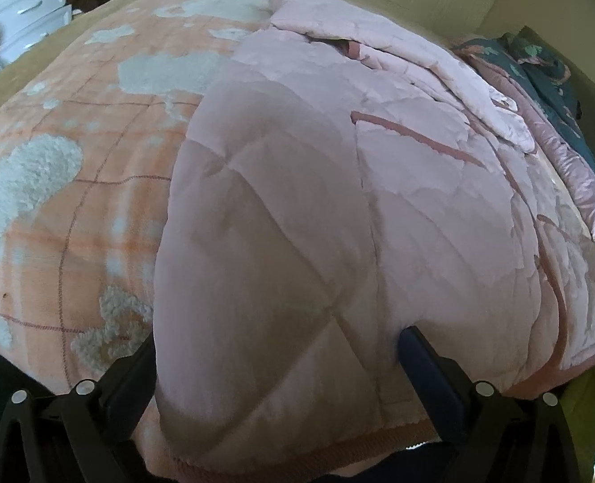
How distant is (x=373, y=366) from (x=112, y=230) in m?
0.129

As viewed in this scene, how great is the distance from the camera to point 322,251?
0.099m

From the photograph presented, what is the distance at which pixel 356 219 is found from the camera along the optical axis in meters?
0.115

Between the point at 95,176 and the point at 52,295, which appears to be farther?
the point at 95,176

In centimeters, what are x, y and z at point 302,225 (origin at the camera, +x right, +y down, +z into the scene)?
(0.2, -0.6, 10.0)

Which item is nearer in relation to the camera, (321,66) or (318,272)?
(318,272)

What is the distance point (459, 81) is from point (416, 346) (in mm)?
337

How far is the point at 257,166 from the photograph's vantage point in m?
0.108

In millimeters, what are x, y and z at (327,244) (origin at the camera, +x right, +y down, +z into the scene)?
(11, 1, 101)

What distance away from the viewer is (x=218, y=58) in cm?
22.0

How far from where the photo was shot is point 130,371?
0.223ft

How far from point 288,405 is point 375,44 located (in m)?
0.333

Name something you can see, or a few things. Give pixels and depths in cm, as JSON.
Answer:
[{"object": "orange plaid blanket", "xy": [61, 204], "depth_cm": 10.4}]

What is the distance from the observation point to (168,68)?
7.55 inches

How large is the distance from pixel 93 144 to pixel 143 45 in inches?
7.02

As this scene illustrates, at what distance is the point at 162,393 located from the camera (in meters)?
0.066

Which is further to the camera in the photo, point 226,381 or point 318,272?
point 318,272

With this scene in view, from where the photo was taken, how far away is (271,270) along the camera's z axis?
8.8 centimetres
